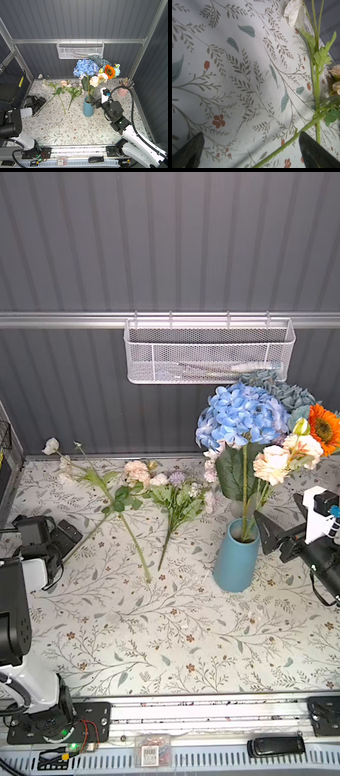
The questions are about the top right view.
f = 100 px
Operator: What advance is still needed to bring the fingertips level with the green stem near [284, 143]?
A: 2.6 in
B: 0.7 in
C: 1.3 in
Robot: C
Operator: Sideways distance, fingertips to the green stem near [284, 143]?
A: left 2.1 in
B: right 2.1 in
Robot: B
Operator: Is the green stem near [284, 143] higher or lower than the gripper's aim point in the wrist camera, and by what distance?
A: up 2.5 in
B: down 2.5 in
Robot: B
